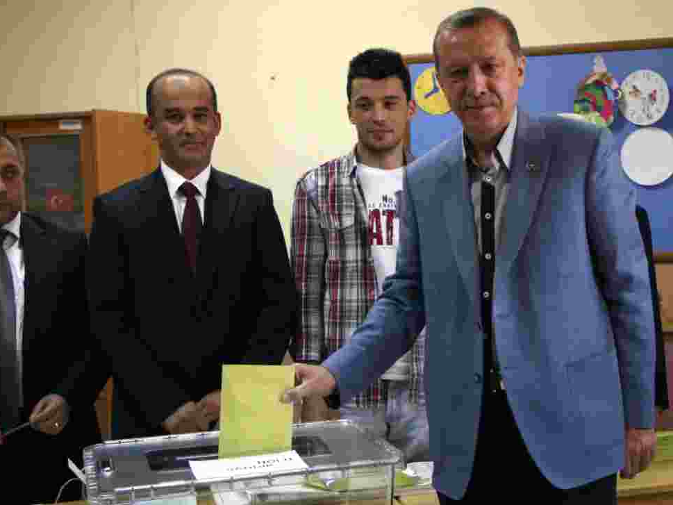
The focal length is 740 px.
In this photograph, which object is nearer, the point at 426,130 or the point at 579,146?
the point at 579,146

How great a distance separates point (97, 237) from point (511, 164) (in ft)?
4.04

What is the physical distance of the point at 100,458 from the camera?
3.75 ft

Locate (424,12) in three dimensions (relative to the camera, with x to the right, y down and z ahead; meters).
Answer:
(0.45, -1.24, 3.81)

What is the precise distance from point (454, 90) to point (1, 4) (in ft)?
12.0

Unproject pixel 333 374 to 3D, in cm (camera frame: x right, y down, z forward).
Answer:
(-1, 24, 145)

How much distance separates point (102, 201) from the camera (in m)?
2.11

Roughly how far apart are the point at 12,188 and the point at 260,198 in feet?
2.33

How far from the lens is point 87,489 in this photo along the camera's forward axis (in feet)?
3.40

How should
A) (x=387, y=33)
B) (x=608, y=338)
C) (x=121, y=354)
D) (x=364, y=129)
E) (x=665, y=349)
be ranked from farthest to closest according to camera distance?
(x=387, y=33) > (x=665, y=349) > (x=364, y=129) > (x=121, y=354) > (x=608, y=338)

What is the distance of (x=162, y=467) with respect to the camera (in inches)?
42.4

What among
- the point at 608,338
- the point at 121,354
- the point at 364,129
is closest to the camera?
the point at 608,338

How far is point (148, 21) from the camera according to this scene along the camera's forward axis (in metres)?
4.02

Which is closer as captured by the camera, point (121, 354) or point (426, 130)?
point (121, 354)

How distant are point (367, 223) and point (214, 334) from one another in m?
0.69

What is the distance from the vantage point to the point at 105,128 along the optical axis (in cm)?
354

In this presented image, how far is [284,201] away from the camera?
3937mm

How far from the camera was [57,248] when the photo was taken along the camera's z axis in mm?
2176

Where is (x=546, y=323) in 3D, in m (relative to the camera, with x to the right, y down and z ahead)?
(0.37, 0.12, 1.30)

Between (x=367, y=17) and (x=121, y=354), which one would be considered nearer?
(x=121, y=354)

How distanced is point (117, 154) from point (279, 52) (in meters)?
1.02

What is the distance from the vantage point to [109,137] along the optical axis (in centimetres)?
356

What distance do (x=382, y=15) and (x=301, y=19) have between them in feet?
1.40
